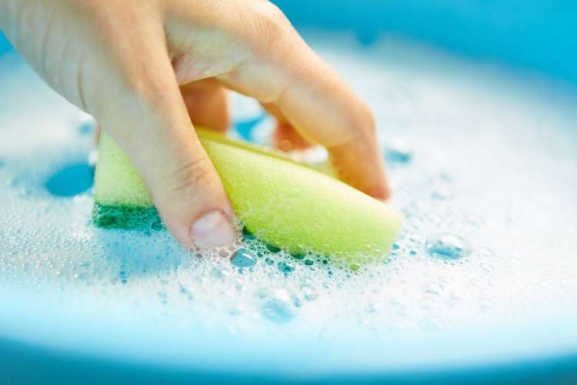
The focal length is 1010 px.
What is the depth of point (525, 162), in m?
0.413
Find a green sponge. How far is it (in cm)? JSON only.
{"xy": [260, 201], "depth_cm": 30.4}
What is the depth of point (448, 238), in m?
0.335
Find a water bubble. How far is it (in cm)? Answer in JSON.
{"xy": [448, 246], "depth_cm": 32.9}
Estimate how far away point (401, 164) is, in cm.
40.3
